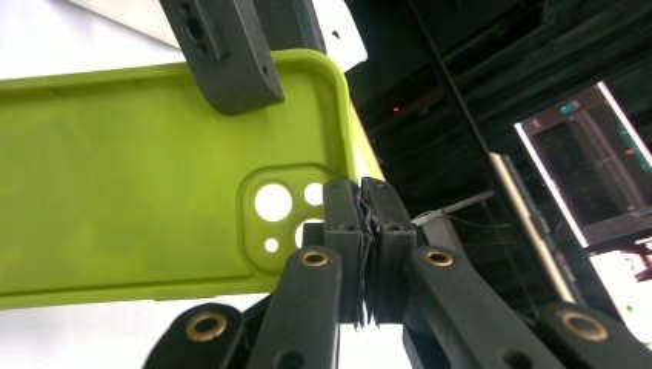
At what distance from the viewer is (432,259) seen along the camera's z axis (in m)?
0.069

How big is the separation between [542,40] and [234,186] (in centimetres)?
214.5

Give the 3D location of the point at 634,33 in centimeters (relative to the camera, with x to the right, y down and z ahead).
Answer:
(142.9, -70.0, 154.2)

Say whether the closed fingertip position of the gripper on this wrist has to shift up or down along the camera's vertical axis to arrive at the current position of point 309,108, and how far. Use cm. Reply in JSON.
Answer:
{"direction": "up", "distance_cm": 3.1}

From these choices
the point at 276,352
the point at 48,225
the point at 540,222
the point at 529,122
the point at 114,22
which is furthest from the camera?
the point at 529,122

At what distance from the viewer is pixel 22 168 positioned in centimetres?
9.7

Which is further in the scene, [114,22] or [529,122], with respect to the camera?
[529,122]

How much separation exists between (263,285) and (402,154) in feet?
7.110

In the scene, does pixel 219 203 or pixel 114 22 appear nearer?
pixel 219 203

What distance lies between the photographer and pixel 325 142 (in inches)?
4.10

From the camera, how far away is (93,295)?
93 millimetres

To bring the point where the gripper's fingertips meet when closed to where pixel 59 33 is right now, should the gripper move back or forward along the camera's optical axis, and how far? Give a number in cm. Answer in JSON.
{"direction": "forward", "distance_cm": 9.7}

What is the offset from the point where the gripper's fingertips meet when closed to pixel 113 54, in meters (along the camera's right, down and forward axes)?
(-0.159, -0.098, 0.122)

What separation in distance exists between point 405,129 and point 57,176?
2101 millimetres

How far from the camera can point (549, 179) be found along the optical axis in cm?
145.5

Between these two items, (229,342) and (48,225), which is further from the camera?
(48,225)

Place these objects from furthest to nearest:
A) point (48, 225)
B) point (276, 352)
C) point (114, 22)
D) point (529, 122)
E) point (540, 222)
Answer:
point (529, 122) > point (540, 222) > point (114, 22) > point (48, 225) > point (276, 352)

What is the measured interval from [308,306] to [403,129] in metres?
2.132

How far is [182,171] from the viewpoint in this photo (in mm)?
97

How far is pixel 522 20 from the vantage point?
4.695 feet

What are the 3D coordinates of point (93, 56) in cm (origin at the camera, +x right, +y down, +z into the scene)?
(-15.5, -8.6, 22.1)

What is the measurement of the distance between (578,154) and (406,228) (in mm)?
1696

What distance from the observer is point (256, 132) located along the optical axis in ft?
0.329

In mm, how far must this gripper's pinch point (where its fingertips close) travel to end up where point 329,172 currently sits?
15

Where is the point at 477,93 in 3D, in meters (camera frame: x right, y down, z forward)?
(0.882, -0.529, 1.930)

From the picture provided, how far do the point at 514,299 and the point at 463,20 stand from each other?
144.9 centimetres

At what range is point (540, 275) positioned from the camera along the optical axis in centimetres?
102.3
